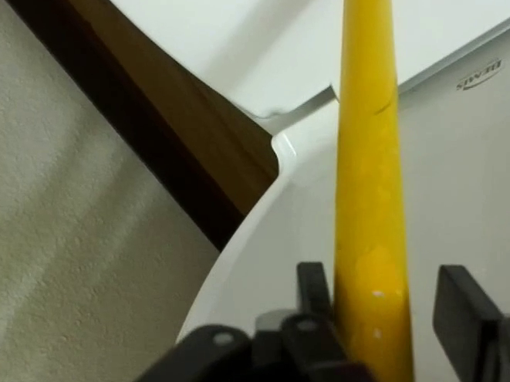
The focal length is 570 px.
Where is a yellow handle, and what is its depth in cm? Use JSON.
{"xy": [371, 255], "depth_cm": 15.0}
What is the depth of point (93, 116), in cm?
75.8
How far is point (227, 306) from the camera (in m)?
0.29
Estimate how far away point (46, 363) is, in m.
0.55
